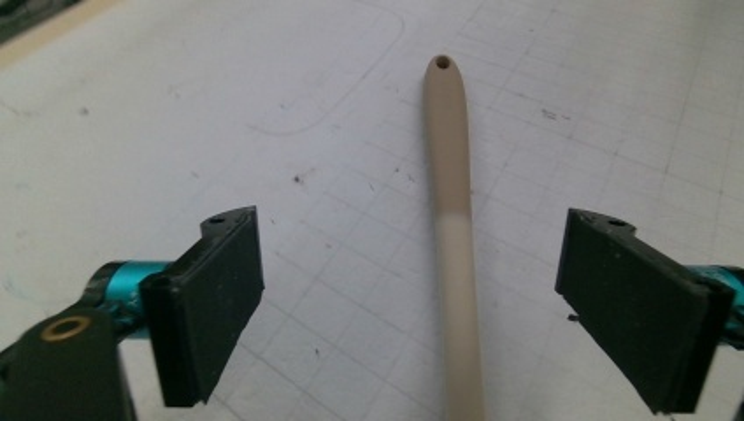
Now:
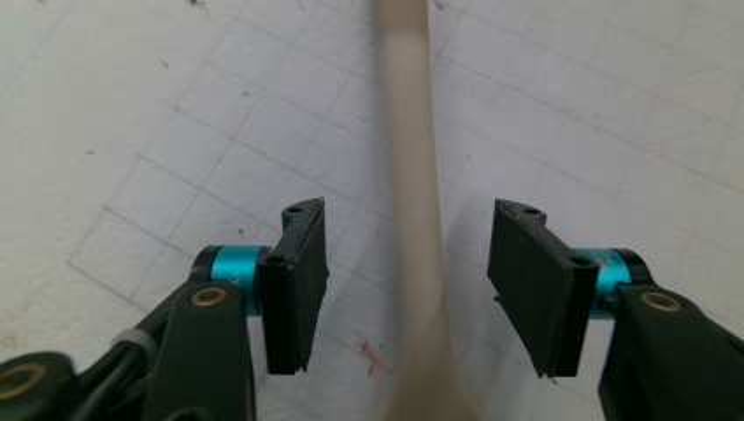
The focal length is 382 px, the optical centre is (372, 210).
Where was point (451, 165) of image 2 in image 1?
[483, 310]
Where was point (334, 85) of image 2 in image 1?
[393, 243]
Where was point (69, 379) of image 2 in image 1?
on the gripper
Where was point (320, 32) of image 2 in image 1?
[384, 205]
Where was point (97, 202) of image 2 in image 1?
hidden
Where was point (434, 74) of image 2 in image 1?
[468, 240]
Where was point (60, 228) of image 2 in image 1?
hidden
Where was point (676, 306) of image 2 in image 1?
on the gripper
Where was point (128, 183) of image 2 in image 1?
hidden
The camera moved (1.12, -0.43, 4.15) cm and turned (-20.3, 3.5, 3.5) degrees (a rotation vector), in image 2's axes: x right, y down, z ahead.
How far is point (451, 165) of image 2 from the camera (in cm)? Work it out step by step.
Match in image 1: (483, 310)
Lens distortion: small
With the camera's turn undone = (483, 310) rotated by (20.3, -3.5, -3.5) degrees = (457, 166)
Disparity in x = 457 - 451 = 6 px, too small to triangulate
Estimated depth: about 12.3 cm
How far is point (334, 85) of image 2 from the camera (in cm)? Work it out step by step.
Match in image 1: (393, 243)
Lens distortion: small
With the camera's turn undone = (393, 243) rotated by (20.3, -3.5, -3.5) degrees = (367, 104)
Disparity in x = 367 - 334 = 33 px
Pixels from centre = 367 - 372 = -5 px
Depth = (focal length * move right - pixels from centre * move ahead) / disparity = (382 * 1.12 - (-5) * 4.15) / 33 = (427.84 - (-20.75)) / 33 = 448.59 / 33 = 13.6 cm
